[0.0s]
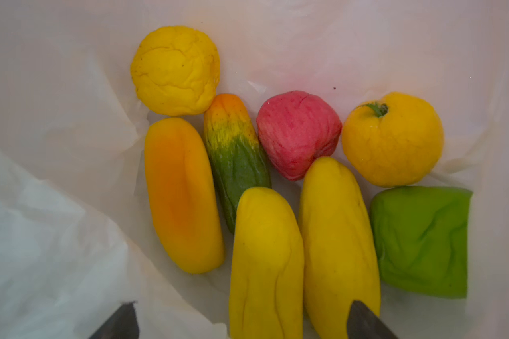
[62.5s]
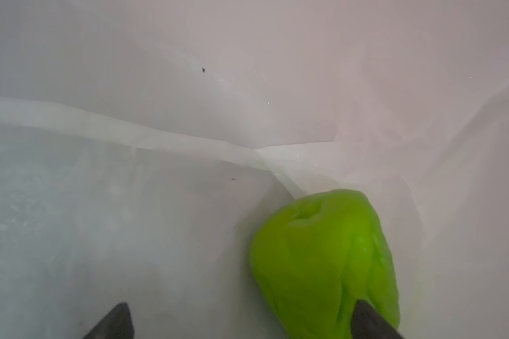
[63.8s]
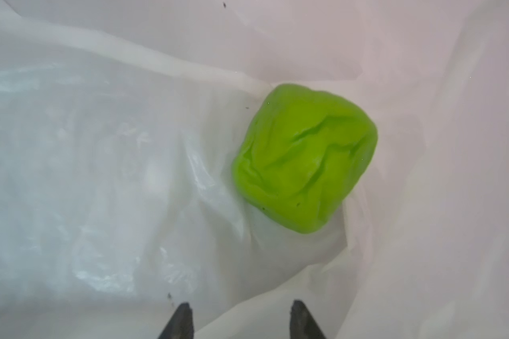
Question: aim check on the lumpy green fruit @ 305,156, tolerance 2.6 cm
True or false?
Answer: False.

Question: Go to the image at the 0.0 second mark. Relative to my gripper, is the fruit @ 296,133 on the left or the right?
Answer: Right.

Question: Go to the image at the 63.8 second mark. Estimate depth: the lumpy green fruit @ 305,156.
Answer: About 13.4 cm.

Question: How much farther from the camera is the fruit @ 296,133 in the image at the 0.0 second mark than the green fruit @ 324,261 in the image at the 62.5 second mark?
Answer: 8.2 cm.

